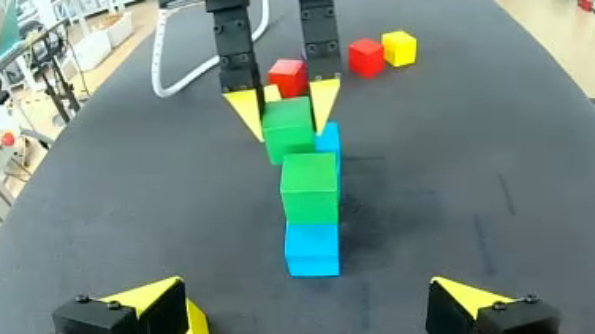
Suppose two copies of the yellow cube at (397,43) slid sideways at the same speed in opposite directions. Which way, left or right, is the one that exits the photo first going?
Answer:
right
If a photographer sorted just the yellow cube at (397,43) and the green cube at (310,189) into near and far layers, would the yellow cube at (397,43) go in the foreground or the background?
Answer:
the background
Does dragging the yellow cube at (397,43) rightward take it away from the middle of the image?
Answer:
yes
